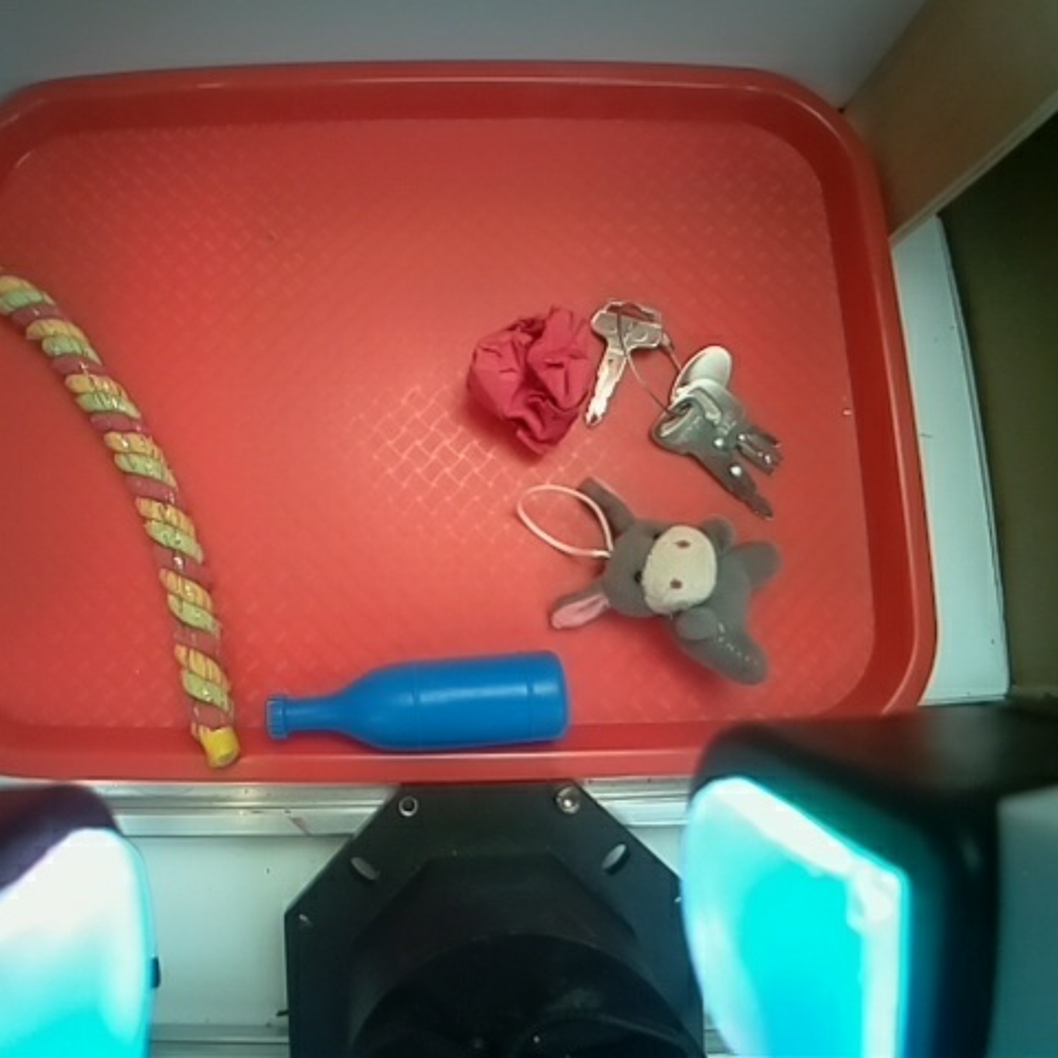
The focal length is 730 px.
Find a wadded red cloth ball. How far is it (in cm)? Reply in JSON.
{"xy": [536, 375], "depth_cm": 25.4}
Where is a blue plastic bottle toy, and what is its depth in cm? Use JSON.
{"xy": [426, 699], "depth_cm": 25.5}
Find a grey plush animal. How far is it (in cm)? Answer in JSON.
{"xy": [679, 580], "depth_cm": 26.6}
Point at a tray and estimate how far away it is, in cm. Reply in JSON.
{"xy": [417, 80], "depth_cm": 30.1}
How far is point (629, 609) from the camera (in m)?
0.276
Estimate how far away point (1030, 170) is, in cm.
26.4
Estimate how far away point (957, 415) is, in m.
0.304
